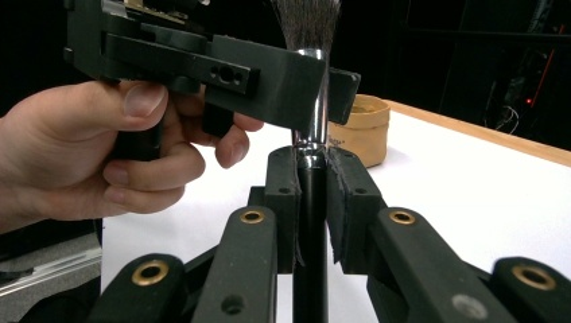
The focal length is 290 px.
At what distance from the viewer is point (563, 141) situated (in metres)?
1.50

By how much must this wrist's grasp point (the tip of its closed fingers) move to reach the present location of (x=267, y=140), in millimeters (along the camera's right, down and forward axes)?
(-37, -39, 358)

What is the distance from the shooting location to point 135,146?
6.35 inches

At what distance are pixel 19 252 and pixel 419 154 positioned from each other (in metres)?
1.77

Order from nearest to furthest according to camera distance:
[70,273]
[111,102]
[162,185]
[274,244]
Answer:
[274,244], [111,102], [162,185], [70,273]

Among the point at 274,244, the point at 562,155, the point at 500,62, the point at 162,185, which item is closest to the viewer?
the point at 274,244

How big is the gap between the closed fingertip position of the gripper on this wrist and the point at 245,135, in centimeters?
6.9

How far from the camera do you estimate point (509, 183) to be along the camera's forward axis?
320mm

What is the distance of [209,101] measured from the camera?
0.341 feet

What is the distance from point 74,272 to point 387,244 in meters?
1.57

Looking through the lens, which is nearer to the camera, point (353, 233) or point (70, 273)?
point (353, 233)

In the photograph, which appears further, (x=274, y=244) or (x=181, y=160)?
(x=181, y=160)

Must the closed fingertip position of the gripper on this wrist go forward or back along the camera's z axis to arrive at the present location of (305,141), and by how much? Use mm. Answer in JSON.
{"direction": "back", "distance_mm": 21}

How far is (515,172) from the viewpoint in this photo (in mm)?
339

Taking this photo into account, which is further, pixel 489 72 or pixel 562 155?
pixel 489 72

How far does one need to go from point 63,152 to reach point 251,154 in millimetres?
295

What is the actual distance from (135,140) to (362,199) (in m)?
0.14

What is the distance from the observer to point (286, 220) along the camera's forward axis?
0.07 metres

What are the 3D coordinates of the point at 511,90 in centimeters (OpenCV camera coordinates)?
(124.0, -38.6, 159.3)

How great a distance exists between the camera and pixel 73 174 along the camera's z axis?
6.14 inches

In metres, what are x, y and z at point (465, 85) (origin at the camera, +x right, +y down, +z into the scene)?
(0.827, -0.348, 1.335)

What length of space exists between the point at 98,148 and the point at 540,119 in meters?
2.10

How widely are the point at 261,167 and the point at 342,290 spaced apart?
20.9 cm

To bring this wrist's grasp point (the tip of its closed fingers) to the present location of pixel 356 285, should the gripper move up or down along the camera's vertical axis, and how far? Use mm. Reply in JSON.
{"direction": "down", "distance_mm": 87}

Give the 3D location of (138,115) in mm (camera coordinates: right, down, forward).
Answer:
(-61, -19, 121)

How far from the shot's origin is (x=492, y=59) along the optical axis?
129.8 cm

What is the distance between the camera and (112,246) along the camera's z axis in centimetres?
27.7
